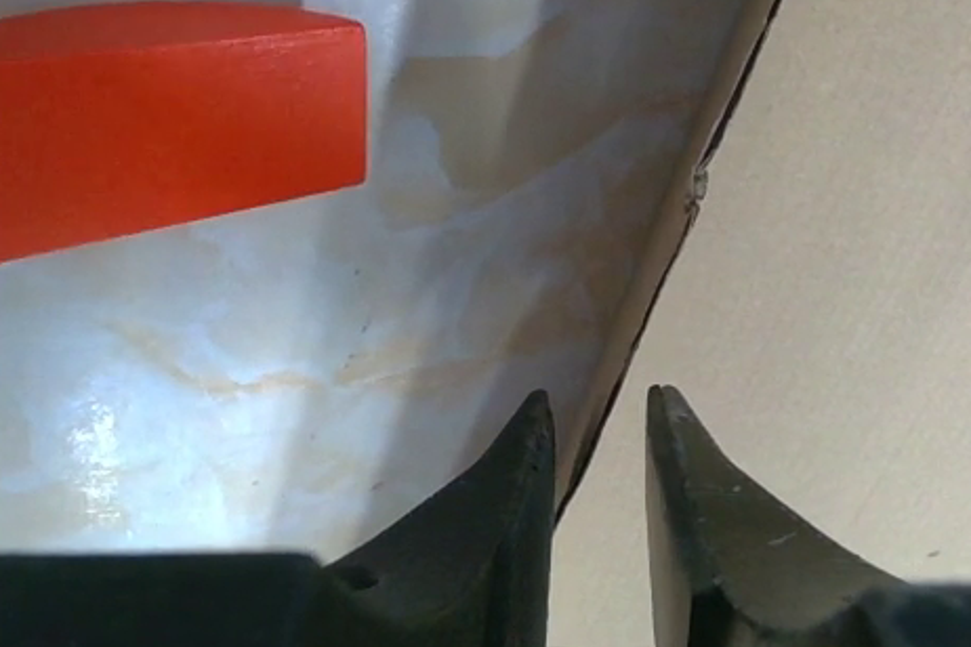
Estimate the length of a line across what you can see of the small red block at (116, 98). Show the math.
Real span ~ 2.7 cm
Opposite edges: (97, 7), (145, 229)
Span in pixels = sqrt((145 - 97)**2 + (229 - 7)**2) = 227 px
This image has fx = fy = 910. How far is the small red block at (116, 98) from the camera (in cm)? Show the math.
Depth = focal length * real span / span in pixels = 910 * 2.7 / 227 = 10.8 cm
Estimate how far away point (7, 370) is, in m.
0.131
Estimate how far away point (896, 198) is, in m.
0.183
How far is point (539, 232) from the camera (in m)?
0.167
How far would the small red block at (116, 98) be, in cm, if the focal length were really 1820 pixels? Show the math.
Depth = focal length * real span / span in pixels = 1820 * 2.7 / 227 = 21.6 cm
